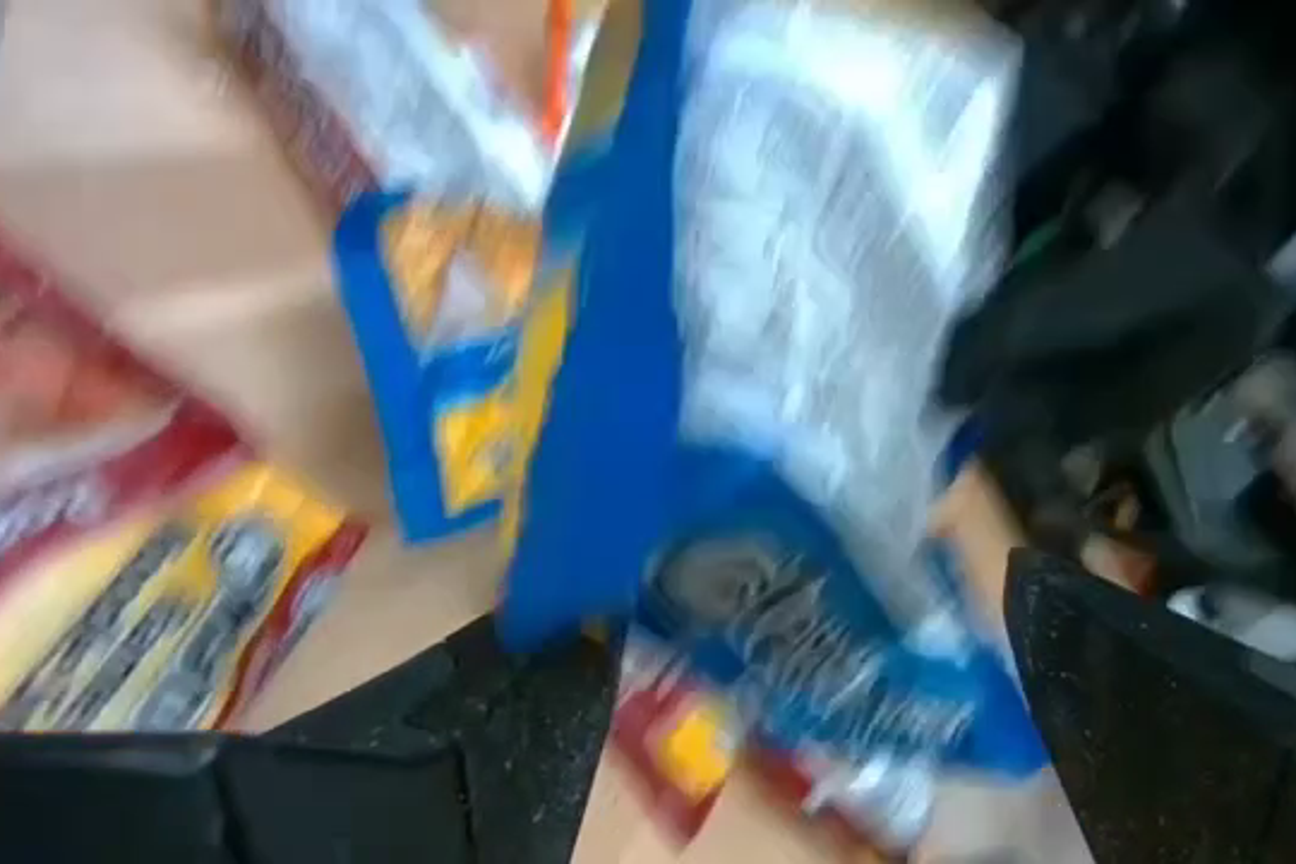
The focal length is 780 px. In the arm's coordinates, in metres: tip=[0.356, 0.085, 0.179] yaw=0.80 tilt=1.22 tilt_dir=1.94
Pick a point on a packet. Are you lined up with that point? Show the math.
Packet: at (759, 411)
Where the gripper would land if lowered vertically: (264, 793)
Offset right in the picture ~ -0.029 m, ignoring height (the point only appears right of the landing spot because of the viewpoint)
Offset up in the picture ~ 0.003 m
Picture right, in the arm's axes = (cos(yaw), sin(yaw)) = (cos(0.80), sin(0.80)) = (0.697, 0.717)
Picture up, in the arm's axes = (-sin(yaw), cos(yaw)) = (-0.717, 0.697)
Move = offset right * picture right + offset up * picture up = -0.029 * (0.697, 0.717) + 0.003 * (-0.717, 0.697) = (-0.022, -0.019) m
Goal = tip + move = (0.356, 0.085) + (-0.022, -0.019) = (0.334, 0.066) m
Length of the move = sqrt((-0.022)**2 + (-0.019)**2) = 0.029 m
Lined up (within 0.02 m)? 0.029 >= 0.02, so no
